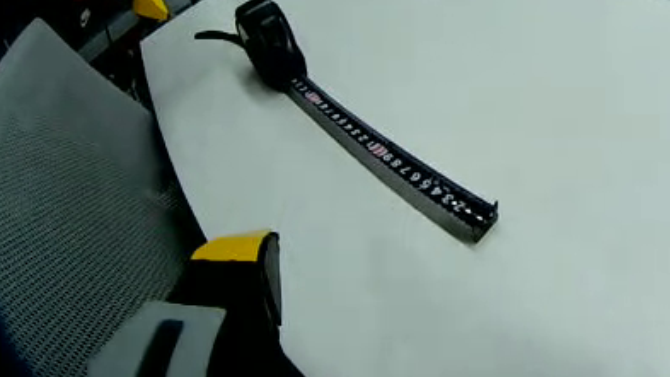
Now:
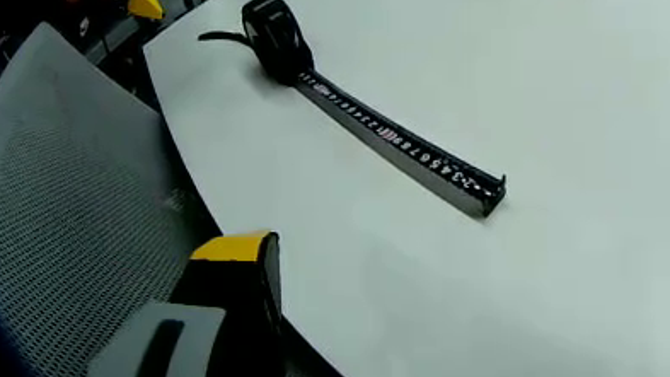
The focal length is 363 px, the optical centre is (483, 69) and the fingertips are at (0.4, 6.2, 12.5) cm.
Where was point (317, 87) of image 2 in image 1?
[309, 95]
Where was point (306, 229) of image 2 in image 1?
[297, 239]
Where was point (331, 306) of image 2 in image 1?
[318, 322]
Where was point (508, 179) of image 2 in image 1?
[500, 205]
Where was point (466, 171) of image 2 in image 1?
[457, 193]
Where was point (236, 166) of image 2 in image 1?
[225, 173]
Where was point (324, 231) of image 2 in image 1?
[312, 245]
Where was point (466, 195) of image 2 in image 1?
[457, 220]
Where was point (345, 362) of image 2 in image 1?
out of view
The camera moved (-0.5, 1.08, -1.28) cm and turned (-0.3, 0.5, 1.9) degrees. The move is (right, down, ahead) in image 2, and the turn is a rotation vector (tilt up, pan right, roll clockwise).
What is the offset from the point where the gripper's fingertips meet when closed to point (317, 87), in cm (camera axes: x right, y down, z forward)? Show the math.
In image 1: (309, 95)
Lens distortion: too large to triangulate
Estimated depth ~ 32.4 cm
Right of the camera ~ -15.9 cm
Down from the camera ~ 1.7 cm
Offset = (right, down, depth) - fingertips = (-15.9, 1.7, 32.4) - (0.4, 6.2, 12.5) = (-16.3, -4.5, 19.9) cm
Is that point where the fingertips would close? no
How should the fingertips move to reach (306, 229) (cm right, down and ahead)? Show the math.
In image 1: (297, 239)
Lens distortion: too large to triangulate
Estimated depth ~ 21.9 cm
Right of the camera ~ -12.7 cm
Down from the camera ~ 11.4 cm
Offset = (right, down, depth) - fingertips = (-12.7, 11.4, 21.9) - (0.4, 6.2, 12.5) = (-13.1, 5.2, 9.4) cm
Is that point where the fingertips would close? no
